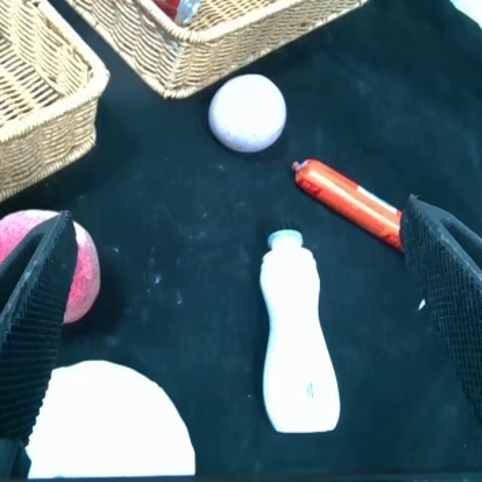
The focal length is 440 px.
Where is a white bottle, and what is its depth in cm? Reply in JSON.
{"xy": [300, 384], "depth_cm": 26.8}
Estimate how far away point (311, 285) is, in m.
0.306
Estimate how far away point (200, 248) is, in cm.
32.9
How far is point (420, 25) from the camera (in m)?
0.600
